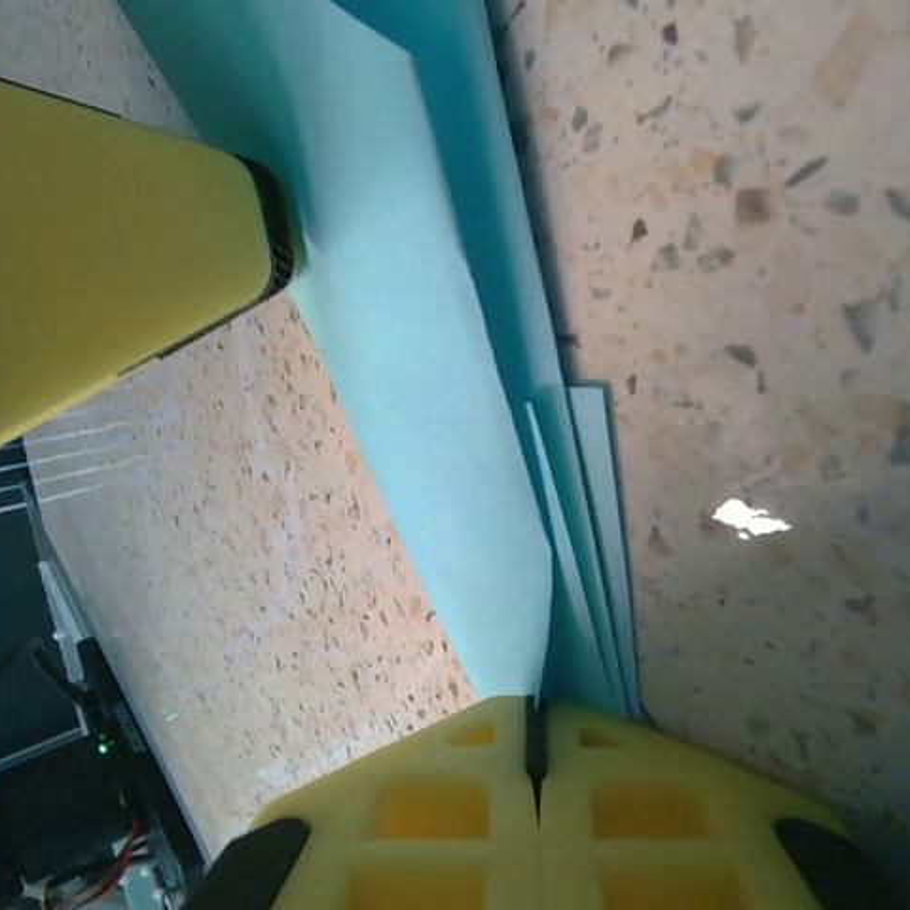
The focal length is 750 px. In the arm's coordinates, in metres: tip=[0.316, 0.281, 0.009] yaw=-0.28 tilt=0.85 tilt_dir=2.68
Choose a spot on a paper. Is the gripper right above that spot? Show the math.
Paper: pixel (285, 84)
Where the gripper would land: (560, 726)
Offset right in the picture ≈ -0.046 m
Offset up in the picture ≈ 0.080 m
Picture right, in the arm's axes = (cos(yaw), sin(yaw)) = (cos(-0.28), sin(-0.28)) = (0.961, -0.276)
Picture up, in the arm's axes = (-sin(yaw), cos(yaw)) = (0.276, 0.961)
Move = offset right × picture right + offset up × picture up = -0.046 × (0.961, -0.276) + 0.080 × (0.276, 0.961) = (-0.022, 0.090) m
New position = tip + move = (0.316, 0.281) + (-0.022, 0.090) = (0.294, 0.371) m
Distance to move = √((-0.022)² + 0.090²) = 0.093 m
Lined up (within 0.02 m)? 0.093 ≥ 0.02, so no
